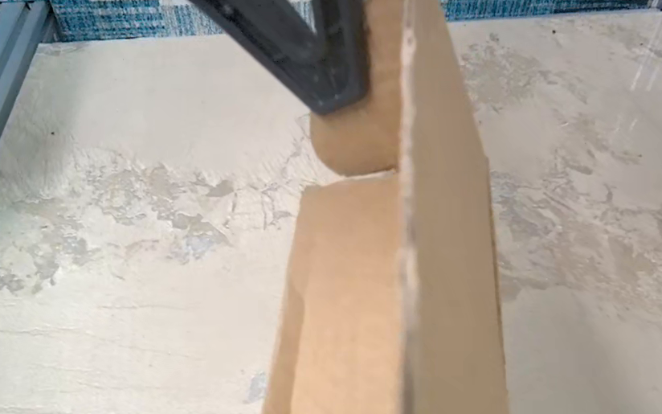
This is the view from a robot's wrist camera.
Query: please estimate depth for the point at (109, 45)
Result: 21.1 in
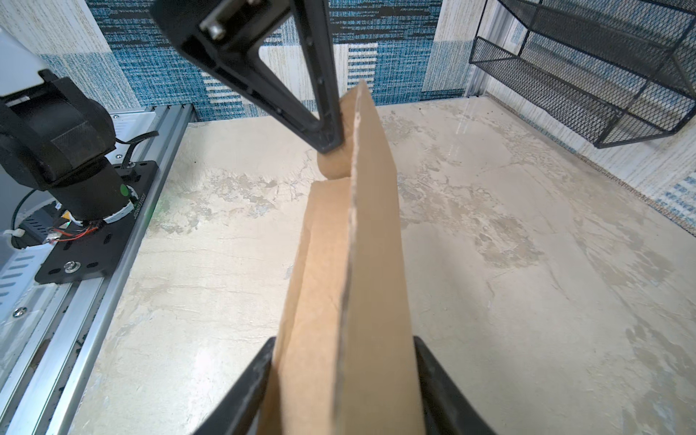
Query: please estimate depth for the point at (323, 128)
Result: 5.0 in
